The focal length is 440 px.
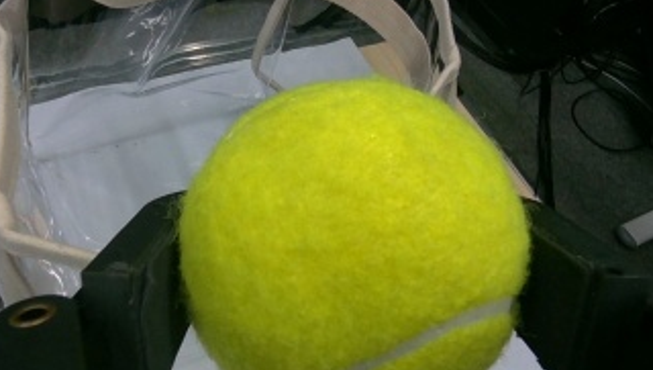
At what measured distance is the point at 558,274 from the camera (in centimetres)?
8.0

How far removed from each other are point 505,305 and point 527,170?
143.0 centimetres

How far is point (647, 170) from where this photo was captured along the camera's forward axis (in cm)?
148.0

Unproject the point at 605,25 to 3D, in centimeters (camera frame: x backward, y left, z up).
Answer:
(-165.1, -100.1, 57.3)

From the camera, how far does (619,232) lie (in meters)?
1.29

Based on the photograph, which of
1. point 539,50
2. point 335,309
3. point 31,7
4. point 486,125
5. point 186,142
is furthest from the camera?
point 539,50

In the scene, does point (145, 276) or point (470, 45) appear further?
point (470, 45)

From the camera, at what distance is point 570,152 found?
4.778ft

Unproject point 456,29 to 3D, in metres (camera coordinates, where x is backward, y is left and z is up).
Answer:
(-1.658, -0.472, 0.568)

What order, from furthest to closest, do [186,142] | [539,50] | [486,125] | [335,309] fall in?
[539,50]
[486,125]
[186,142]
[335,309]

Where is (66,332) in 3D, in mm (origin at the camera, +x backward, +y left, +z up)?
(-60, 37, -21)

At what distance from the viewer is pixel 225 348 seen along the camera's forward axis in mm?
76

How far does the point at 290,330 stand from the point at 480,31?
1.80 m

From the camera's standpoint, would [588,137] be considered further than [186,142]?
Yes

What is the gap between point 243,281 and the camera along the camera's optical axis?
7.2 centimetres

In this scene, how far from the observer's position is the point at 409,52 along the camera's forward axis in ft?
1.02

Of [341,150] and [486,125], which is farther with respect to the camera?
[486,125]

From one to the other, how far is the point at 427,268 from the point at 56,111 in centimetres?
41.6

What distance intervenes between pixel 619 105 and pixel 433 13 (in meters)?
1.68

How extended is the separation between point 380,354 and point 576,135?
1661mm

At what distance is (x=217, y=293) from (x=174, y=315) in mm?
13

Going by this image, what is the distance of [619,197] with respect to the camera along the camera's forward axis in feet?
4.58

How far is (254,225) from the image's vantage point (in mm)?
72
